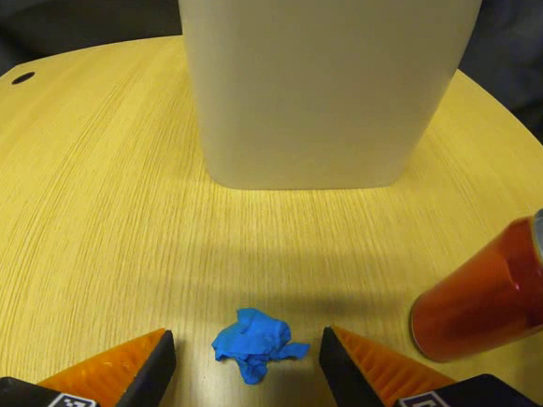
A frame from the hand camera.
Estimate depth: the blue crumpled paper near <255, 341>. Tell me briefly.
The blue crumpled paper near <255, 341> has a depth from the camera of 14.3 centimetres.

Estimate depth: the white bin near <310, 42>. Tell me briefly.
The white bin near <310, 42> has a depth from the camera of 13.1 centimetres.

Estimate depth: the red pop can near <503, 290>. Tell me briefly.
The red pop can near <503, 290> has a depth from the camera of 9.4 centimetres.

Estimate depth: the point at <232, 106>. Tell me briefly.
The point at <232, 106> has a depth from the camera of 16.6 centimetres.

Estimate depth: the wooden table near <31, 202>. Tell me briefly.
The wooden table near <31, 202> has a depth from the camera of 20.4 centimetres.

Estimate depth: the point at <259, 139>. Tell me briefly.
The point at <259, 139> has a depth from the camera of 18.9 centimetres.

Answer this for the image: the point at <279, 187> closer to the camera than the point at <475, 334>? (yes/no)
no

